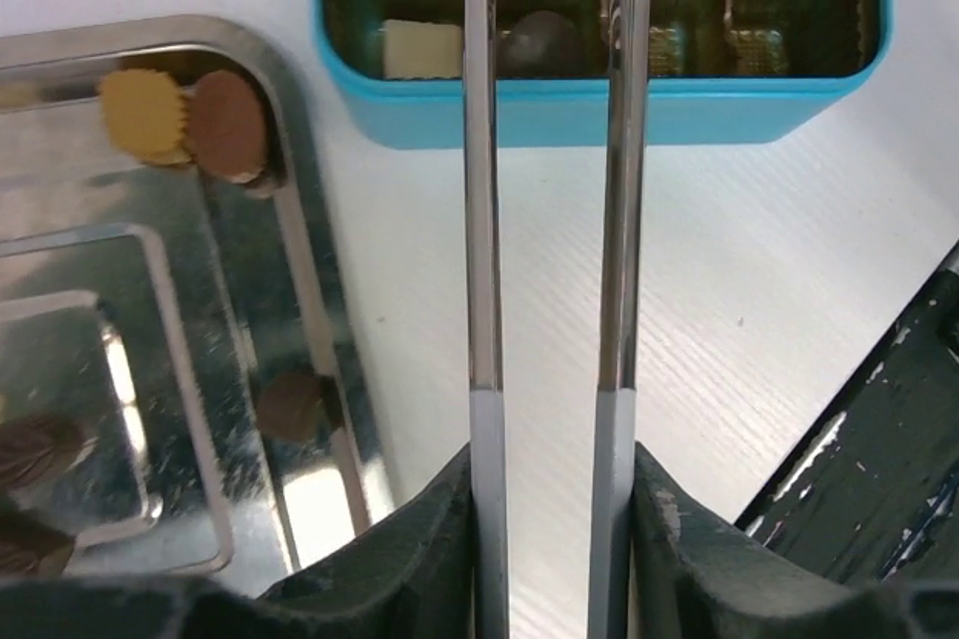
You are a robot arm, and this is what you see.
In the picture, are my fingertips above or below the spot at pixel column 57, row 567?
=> above
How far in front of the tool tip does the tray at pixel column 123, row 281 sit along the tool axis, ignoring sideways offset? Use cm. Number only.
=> 9.7
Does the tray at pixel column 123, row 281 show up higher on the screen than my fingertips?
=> yes
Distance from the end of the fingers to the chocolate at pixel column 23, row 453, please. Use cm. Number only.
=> 19.4
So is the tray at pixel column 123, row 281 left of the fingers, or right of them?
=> left
